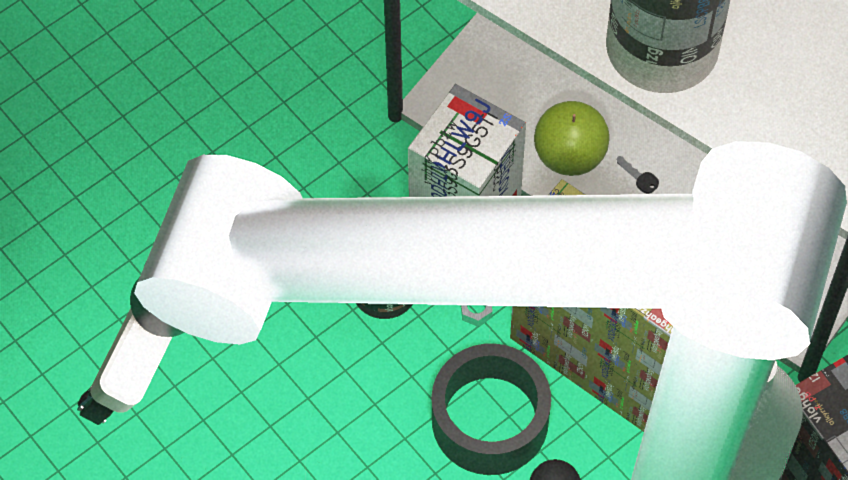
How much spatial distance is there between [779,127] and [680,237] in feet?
1.951

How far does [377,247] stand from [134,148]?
0.812m

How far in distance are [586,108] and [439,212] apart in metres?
0.741

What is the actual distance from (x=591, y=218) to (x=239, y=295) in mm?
226

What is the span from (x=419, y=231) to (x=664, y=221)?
0.146 metres

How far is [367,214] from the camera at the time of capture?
1278 mm

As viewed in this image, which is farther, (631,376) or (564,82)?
(564,82)

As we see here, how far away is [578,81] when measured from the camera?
205.4 cm

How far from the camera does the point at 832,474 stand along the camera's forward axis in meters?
1.746

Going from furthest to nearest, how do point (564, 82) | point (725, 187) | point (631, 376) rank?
1. point (564, 82)
2. point (631, 376)
3. point (725, 187)

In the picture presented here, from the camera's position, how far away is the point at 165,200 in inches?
79.38

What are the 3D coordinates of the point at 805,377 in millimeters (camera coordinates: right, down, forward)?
(319, 115, 1922)

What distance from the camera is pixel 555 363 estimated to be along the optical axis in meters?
1.930

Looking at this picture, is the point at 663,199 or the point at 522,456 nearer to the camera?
the point at 663,199

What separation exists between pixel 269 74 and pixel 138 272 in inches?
8.87

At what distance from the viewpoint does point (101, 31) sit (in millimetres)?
2094

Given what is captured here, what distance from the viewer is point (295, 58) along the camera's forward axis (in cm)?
208.1

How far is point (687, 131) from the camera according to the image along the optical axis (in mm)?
1743

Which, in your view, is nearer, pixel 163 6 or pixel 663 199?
pixel 663 199

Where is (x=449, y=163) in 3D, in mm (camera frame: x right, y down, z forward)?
(20, -60, 1812)

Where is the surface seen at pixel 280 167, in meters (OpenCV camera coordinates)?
(-0.127, -0.064, 2.030)

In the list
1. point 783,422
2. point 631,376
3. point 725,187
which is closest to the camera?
point 725,187

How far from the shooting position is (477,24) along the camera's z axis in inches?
81.94
